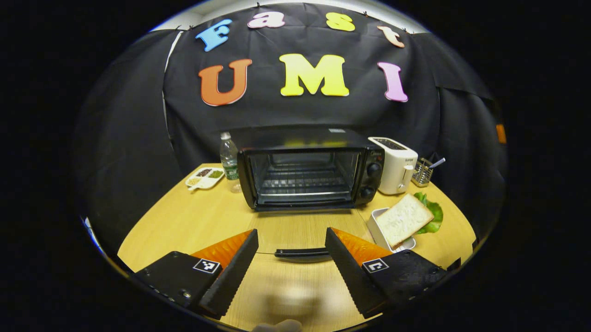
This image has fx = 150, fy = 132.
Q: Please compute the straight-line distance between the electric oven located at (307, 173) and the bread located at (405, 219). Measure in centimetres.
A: approx. 33.2 cm
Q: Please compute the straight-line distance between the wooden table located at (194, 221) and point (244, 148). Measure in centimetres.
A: approx. 27.7 cm
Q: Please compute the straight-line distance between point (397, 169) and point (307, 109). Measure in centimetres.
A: approx. 49.6 cm
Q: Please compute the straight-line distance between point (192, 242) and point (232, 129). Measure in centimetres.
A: approx. 59.7 cm
